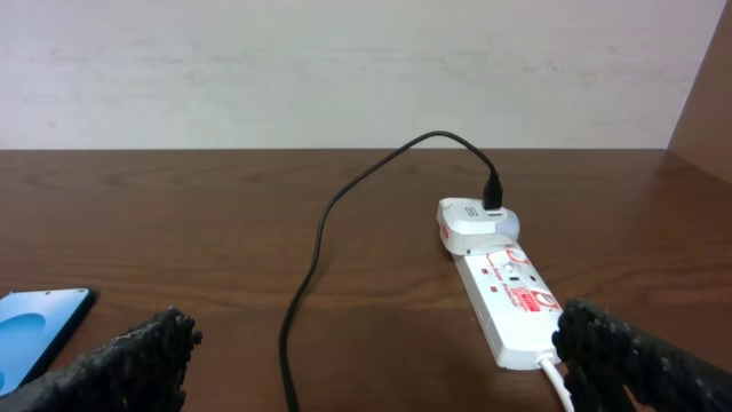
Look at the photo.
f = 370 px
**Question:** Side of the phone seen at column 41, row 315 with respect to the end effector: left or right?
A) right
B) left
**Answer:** B)

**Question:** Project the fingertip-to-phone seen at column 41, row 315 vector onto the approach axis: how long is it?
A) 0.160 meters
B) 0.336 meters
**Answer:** A)

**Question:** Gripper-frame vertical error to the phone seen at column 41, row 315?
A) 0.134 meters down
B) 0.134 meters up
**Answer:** A)

